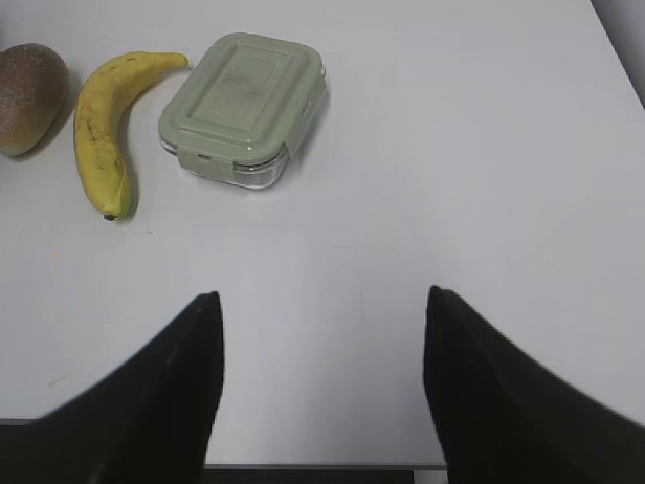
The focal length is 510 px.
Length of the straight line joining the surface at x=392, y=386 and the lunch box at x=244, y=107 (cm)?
23.2 cm
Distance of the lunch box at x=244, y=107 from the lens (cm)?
39.7 cm
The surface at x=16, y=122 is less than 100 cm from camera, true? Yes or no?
yes
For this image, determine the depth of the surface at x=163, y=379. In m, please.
0.084 m
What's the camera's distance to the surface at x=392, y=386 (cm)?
33.8 cm
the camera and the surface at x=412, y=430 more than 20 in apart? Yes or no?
no
